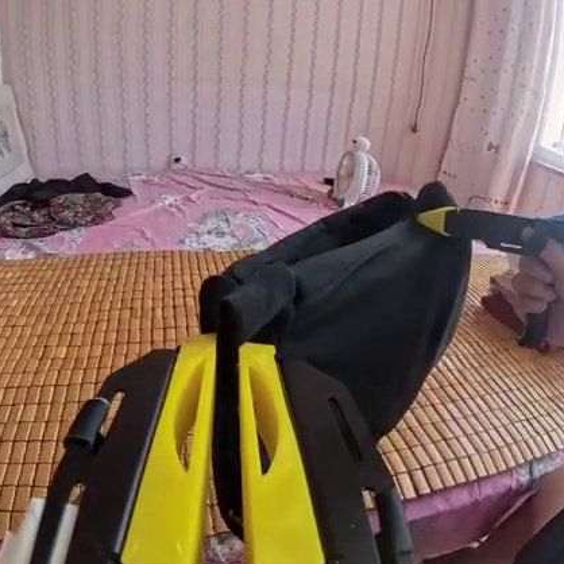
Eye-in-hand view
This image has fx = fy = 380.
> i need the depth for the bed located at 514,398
707 millimeters
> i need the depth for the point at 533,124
1843 millimeters
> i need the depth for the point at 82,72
1775 millimeters
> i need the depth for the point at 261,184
1957 millimeters
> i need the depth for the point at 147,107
1974 millimeters
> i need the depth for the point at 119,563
51 millimeters
